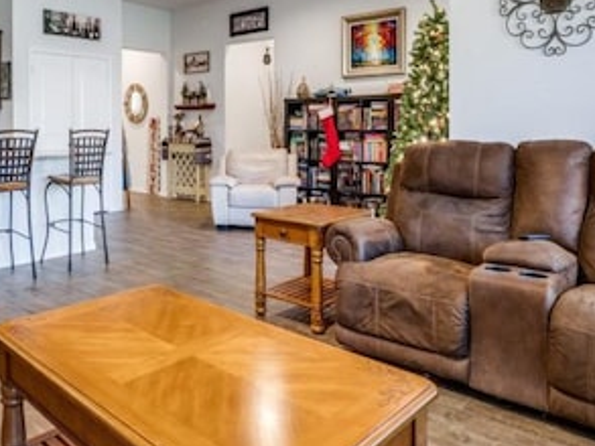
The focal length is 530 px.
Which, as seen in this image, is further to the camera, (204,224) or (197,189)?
(197,189)

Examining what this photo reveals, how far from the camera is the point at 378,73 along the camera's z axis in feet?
20.9

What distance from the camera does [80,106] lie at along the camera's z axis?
249 inches

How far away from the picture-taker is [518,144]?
313 cm

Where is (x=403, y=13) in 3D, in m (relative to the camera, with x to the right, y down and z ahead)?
(1.18, -2.46, 6.08)

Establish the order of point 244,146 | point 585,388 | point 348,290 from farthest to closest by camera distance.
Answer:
point 244,146 → point 348,290 → point 585,388

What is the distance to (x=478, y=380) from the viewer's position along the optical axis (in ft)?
8.49

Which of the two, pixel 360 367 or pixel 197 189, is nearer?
pixel 360 367

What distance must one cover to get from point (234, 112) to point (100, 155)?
12.0 feet

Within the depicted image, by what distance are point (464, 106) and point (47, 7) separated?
5033 millimetres

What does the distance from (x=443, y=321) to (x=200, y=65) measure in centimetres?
638

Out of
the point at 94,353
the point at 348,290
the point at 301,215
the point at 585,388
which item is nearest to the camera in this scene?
the point at 94,353

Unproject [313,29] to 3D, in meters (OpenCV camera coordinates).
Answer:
(0.18, -2.57, 6.75)

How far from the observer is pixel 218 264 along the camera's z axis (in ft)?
15.1

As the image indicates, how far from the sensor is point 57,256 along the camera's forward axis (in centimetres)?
454

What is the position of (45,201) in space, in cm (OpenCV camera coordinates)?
(-220, -19, 434)

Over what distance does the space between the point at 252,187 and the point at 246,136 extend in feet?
5.81

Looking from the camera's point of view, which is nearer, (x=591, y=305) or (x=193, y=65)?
(x=591, y=305)

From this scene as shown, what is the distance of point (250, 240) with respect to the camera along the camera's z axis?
5632 millimetres

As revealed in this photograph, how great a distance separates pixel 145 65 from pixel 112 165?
9.52 ft

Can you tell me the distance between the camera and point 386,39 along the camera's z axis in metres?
6.23

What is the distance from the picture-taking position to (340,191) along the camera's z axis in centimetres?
667

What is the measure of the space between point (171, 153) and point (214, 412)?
7343mm
